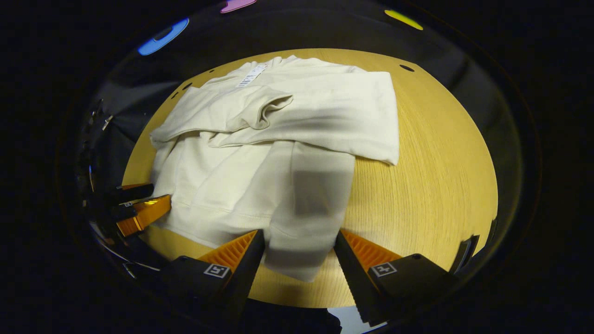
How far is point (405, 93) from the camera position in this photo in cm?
20.6

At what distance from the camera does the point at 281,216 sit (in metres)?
0.14

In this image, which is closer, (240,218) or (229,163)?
(240,218)

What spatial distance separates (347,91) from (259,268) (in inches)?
11.60

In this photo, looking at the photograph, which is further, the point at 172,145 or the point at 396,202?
the point at 172,145

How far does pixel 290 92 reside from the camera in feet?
0.70

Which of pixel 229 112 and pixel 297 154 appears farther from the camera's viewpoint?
pixel 229 112

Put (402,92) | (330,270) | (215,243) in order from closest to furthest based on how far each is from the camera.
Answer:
(330,270)
(215,243)
(402,92)

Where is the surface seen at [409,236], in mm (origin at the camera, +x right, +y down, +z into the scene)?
(122, 82, 112)

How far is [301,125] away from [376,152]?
94 mm

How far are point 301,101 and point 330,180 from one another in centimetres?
14.0

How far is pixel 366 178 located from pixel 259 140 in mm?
135

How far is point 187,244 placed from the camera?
14.3cm

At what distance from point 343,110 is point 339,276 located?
0.22 metres

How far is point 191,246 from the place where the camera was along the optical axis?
14.2 centimetres

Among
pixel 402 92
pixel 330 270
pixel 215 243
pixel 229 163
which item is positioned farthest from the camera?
pixel 402 92

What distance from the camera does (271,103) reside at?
0.641 ft

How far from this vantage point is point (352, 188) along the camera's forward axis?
147mm

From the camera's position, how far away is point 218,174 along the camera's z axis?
17.1cm

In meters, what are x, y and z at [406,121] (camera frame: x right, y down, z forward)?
(0.169, -0.087, 0.174)

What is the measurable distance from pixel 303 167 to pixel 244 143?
0.09m

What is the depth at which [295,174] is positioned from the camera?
5.88 inches

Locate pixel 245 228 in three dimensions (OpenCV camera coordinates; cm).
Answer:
(-5.4, 6.7, 13.6)
